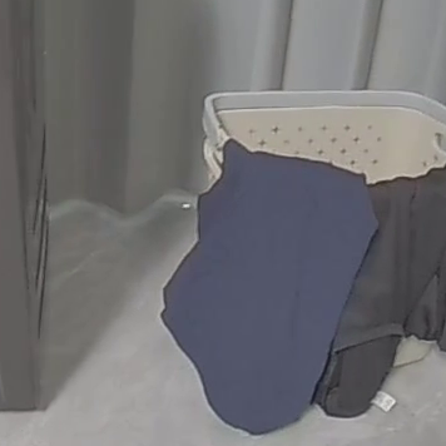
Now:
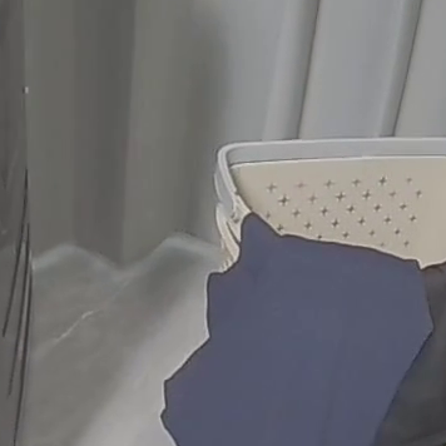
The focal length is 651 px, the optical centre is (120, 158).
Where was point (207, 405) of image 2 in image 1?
[198, 305]
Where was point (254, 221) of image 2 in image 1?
[233, 144]
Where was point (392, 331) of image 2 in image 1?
[346, 232]
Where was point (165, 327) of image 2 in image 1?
[164, 259]
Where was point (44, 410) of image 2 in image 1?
[60, 326]
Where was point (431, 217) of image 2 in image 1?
[390, 158]
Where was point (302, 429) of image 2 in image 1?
[275, 312]
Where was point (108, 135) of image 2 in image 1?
[113, 97]
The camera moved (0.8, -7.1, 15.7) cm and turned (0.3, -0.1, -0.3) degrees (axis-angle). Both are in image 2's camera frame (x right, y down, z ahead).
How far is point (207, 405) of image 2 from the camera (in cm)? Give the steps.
In image 1: (198, 305)
Lens distortion: too large to triangulate
Depth ≈ 62.7 cm
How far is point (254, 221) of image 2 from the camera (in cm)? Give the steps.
In image 1: (233, 144)
Lens distortion: small
With the camera's turn undone = (233, 144) rotated by (-0.3, 0.1, 0.3) degrees = (234, 148)
Parallax in y = 148 − 221 = -73 px
Pixels from centre = 148 − 158 = -10 px
Depth = (focal length × move down − pixels from centre × move ahead) ÷ parallax = (651 × (-7.1) − (-10) × 15.7) ÷ (-73) = (-4622.1 − (-157)) ÷ (-73) = -4465.1 ÷ (-73) = 61.2 cm
